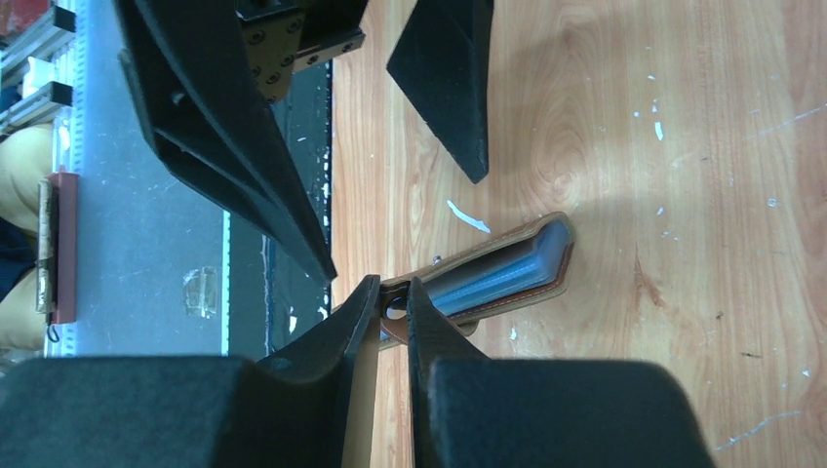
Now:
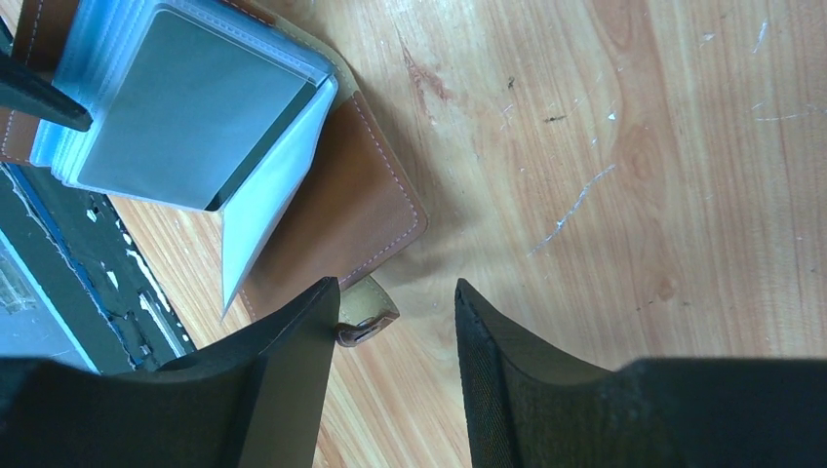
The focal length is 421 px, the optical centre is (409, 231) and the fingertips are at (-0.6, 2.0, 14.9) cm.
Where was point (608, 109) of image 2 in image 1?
[803, 366]
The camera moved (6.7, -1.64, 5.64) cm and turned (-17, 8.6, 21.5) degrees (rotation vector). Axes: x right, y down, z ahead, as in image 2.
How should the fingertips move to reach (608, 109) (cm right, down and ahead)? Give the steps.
Match in image 1: (803, 366)
Lens distortion: small
Without the rotation = (803, 366) rotated by (17, -8.6, -21.5) degrees = (696, 108)
Shift in x = 696 - 608 = 88 px
Pixels from centre = 696 - 409 = 287 px
Depth = (focal length * move right - pixels from centre * move ahead) / shift = (421 * 6.7 - 287 * 5.64) / 88 = (2820.7 - 1618.68) / 88 = 1202.02 / 88 = 13.7 cm
Right of the camera = (x - centre x) * depth / focal length = (608 - 409) * 13.7 / 421 = 6.5 cm
Down from the camera = (y - centre y) * depth / focal length = (109 - 231) * 13.7 / 421 = -4.0 cm
From the fingertips = (right, down, depth) - fingertips = (6.5, -4.0, 13.7) - (-0.6, 2.0, 14.9) = (7.1, -6.0, -1.2) cm
Is that point where the fingertips would close? no
